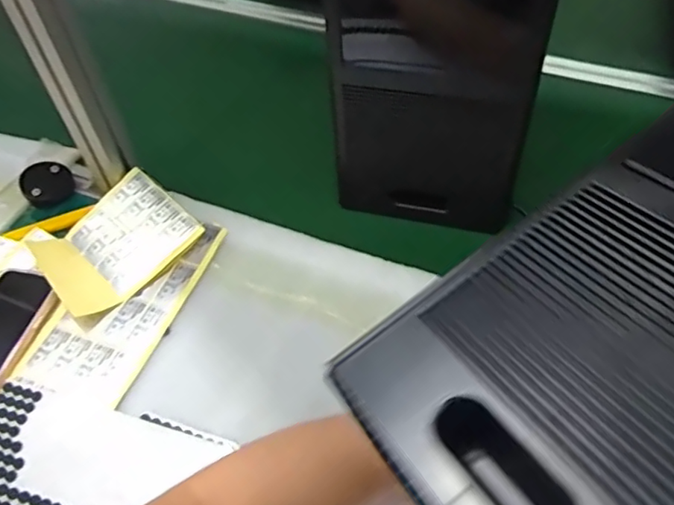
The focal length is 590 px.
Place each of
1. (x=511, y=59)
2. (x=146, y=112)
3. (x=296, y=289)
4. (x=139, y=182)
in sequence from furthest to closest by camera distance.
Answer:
(x=146, y=112)
(x=139, y=182)
(x=296, y=289)
(x=511, y=59)

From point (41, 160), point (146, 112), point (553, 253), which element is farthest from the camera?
point (146, 112)

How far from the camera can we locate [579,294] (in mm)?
276

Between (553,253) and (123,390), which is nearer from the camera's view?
(553,253)

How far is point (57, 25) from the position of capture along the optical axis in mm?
550

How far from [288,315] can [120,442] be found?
0.192 metres

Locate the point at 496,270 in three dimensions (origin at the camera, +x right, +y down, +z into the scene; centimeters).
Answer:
(8.0, 0.9, 29.4)

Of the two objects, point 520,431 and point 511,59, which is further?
point 511,59

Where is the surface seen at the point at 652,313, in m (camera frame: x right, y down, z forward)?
(0.140, 0.027, 0.261)

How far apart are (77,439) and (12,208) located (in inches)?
13.01

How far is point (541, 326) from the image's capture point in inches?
10.81

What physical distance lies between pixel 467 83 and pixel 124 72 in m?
0.641

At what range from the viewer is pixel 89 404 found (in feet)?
1.786

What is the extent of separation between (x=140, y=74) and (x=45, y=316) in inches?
20.16

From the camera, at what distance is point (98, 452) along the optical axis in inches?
20.20

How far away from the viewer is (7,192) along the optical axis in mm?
726

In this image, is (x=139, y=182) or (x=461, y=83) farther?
(x=139, y=182)

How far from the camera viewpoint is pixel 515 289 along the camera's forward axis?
286 mm

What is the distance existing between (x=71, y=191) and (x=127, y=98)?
311 mm

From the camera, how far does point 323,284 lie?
23.97 inches

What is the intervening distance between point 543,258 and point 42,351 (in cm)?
50.3

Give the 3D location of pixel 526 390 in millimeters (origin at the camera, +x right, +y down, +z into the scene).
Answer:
(84, 62, 262)

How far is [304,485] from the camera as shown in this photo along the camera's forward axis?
40.1 centimetres
